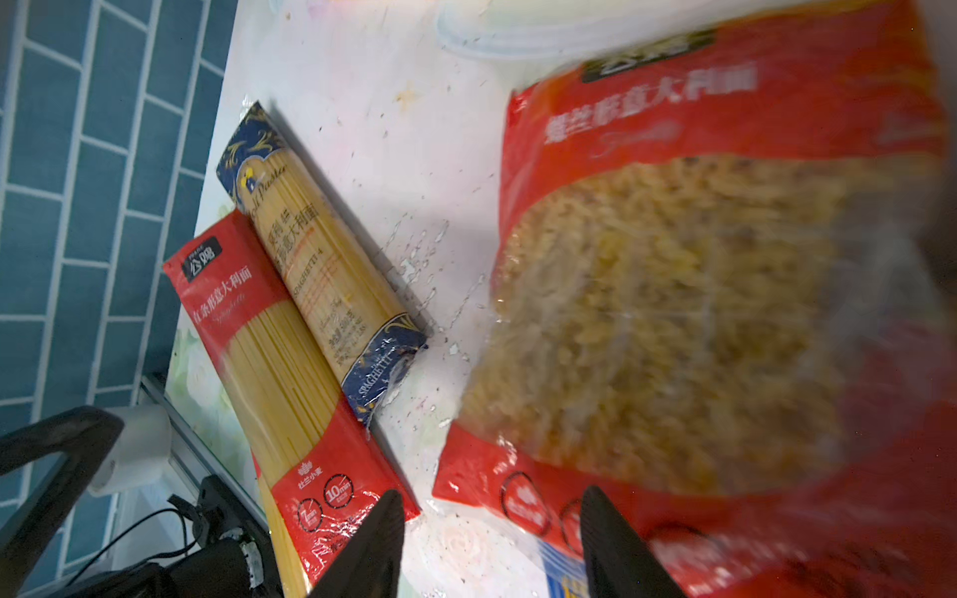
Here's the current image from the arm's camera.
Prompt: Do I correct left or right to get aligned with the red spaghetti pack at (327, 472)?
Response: Relative to the end effector, the red spaghetti pack at (327, 472) falls on the left.

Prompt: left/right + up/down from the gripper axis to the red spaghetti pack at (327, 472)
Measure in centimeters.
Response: The sideways and vertical offset from the gripper's axis to the red spaghetti pack at (327, 472) is 11.0 centimeters left and 11.5 centimeters down.

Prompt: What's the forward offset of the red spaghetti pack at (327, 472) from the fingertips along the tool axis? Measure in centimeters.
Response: The red spaghetti pack at (327, 472) lies ahead of the gripper tips, along the gripper axis, by 10.5 centimeters.

